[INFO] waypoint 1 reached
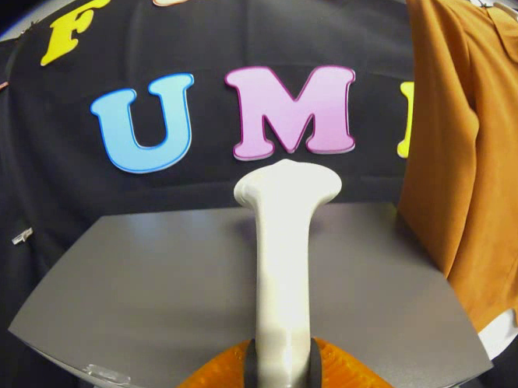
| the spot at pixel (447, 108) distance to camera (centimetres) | 17 |
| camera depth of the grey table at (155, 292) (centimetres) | 24 |
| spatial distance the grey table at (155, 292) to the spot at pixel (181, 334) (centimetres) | 7 |
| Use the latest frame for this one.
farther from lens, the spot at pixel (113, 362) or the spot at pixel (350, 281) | spot at pixel (350, 281) |
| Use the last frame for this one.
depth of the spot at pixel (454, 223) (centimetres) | 20 |
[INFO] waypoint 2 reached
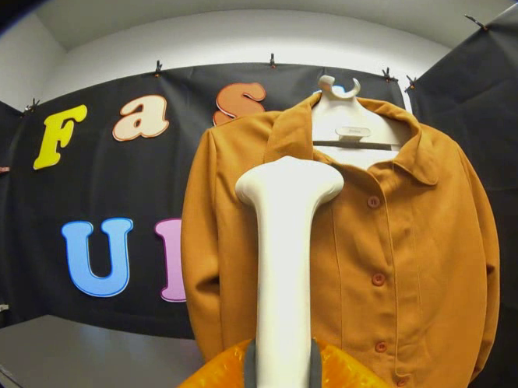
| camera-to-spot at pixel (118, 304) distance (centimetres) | 71 |
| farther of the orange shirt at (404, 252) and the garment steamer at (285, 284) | orange shirt |
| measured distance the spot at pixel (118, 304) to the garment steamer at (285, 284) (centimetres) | 86 |
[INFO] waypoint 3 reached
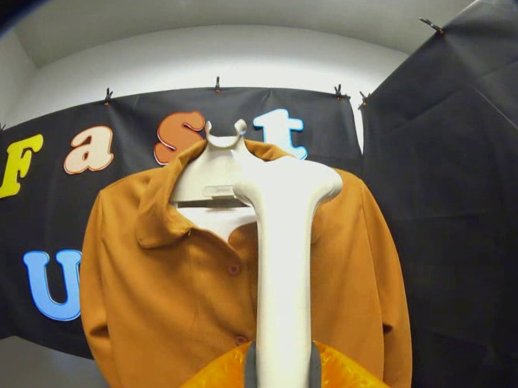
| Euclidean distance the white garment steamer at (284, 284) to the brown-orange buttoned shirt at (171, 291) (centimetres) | 21 |
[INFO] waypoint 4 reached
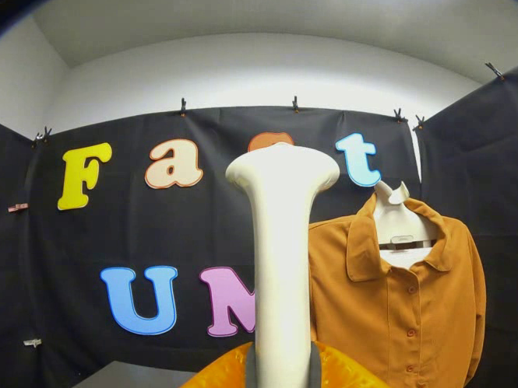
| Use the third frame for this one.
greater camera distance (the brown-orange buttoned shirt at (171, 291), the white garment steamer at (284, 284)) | brown-orange buttoned shirt |
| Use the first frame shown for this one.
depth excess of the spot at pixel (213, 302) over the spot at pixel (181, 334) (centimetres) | 4 |
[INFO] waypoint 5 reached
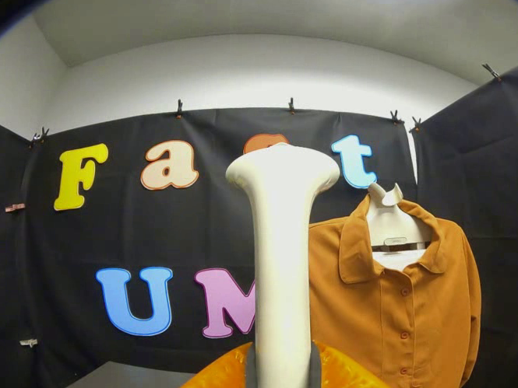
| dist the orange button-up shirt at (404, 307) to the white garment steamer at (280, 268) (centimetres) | 38 |
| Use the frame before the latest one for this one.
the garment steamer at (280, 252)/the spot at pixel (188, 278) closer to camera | garment steamer at (280, 252) |
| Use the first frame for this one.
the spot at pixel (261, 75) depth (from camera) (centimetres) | 62 |
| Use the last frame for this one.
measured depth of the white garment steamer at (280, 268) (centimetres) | 13 |
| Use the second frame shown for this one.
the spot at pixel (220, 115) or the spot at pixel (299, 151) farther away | spot at pixel (220, 115) |
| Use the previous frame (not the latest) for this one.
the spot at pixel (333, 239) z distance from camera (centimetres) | 42 |
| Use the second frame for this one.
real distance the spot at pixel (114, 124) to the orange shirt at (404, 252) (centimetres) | 105 |
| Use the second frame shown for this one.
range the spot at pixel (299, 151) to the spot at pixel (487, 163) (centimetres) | 73 |
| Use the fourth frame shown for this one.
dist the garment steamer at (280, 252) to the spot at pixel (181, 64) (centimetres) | 153 |
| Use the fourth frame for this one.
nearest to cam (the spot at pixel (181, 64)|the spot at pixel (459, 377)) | spot at pixel (459, 377) |
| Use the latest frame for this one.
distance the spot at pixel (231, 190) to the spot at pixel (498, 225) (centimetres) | 102 |
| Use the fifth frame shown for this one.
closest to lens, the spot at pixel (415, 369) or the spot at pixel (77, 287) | spot at pixel (415, 369) |
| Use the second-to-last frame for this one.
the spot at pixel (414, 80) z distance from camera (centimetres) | 153 |
